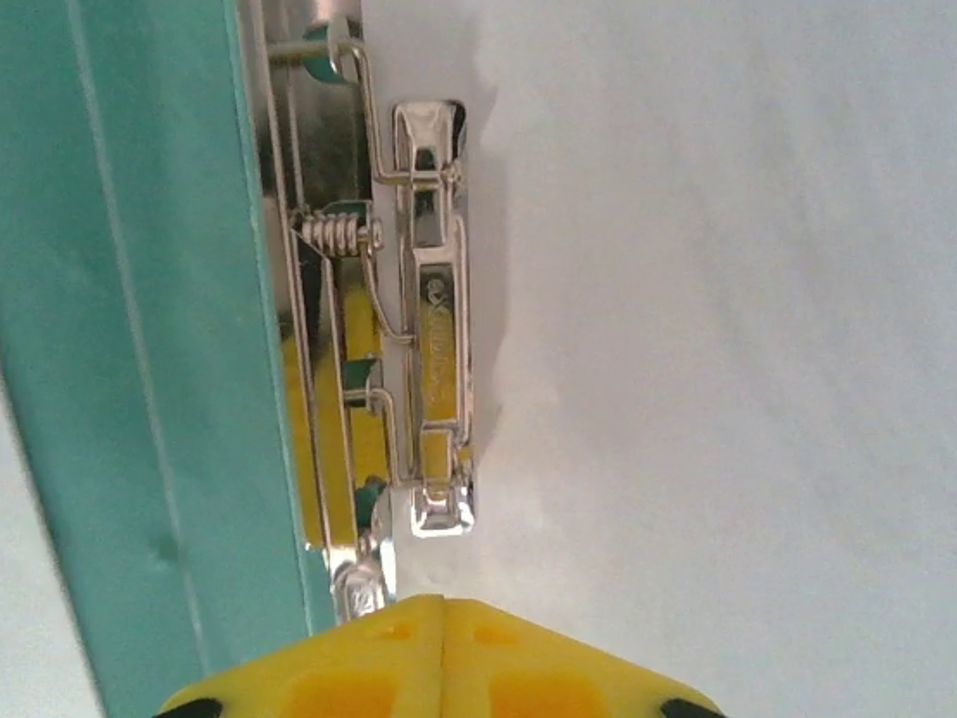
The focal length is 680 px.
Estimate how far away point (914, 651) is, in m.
0.147
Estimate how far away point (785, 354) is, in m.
0.119
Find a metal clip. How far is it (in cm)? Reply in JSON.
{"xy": [308, 66], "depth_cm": 9.2}
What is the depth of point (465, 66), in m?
0.096
